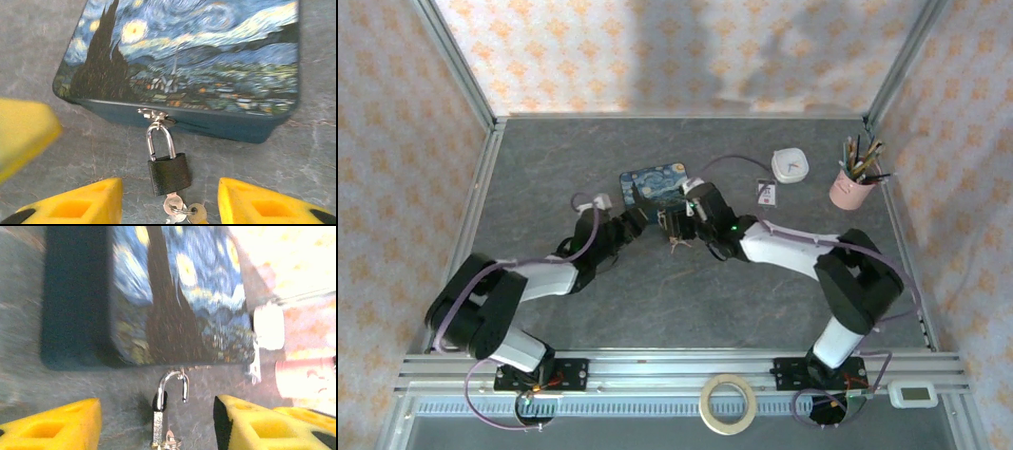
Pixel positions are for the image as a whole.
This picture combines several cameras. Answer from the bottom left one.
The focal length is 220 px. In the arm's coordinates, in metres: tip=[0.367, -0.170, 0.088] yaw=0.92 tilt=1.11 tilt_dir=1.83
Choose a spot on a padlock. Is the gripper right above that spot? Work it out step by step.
Padlock: pixel (159, 416)
Going straight down, the gripper lands at: (65, 406)
Gap right in the picture ≈ 0.062 m
Gap up in the picture ≈ -0.007 m
Picture right, in the arm's axes = (cos(yaw), sin(yaw)) = (cos(0.92), sin(0.92)) = (0.606, 0.796)
Picture up, in the arm's axes = (-sin(yaw), cos(yaw)) = (-0.796, 0.606)
Move = gap right * picture right + gap up * picture up = 0.062 * (0.606, 0.796) + (-0.007) * (-0.796, 0.606) = (0.043, 0.045) m
Goal = tip + move = (0.367, -0.170) + (0.043, 0.045) = (0.410, -0.125) m
Distance to move = sqrt(0.043^2 + 0.045^2) = 0.062 m
Lined up (within 0.02 m)? 0.062 >= 0.02, so no
